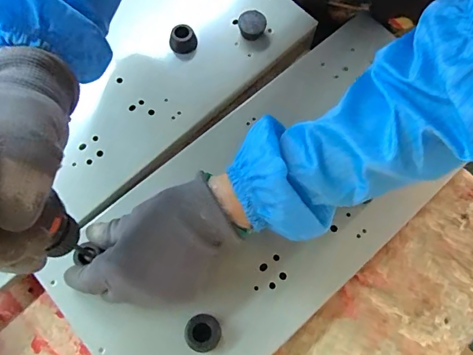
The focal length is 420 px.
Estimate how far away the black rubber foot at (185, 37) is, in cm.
45.4
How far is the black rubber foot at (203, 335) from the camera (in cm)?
35.4
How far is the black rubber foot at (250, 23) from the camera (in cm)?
46.1
